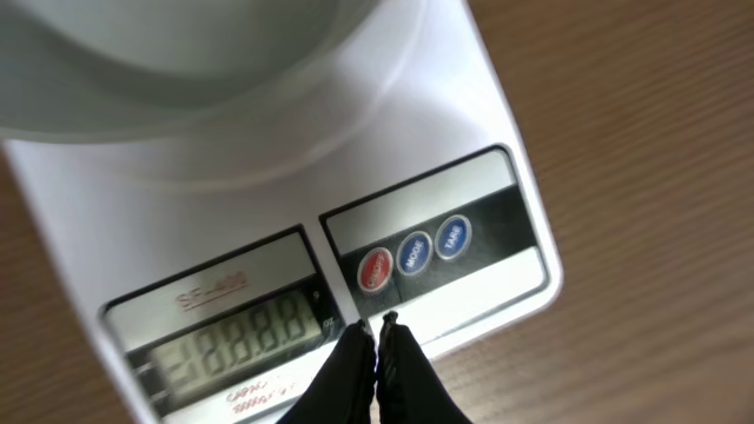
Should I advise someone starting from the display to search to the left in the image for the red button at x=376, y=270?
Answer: no
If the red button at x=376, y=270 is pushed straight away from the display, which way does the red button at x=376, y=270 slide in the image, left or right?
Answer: right
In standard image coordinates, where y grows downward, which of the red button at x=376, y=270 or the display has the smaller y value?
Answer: the red button
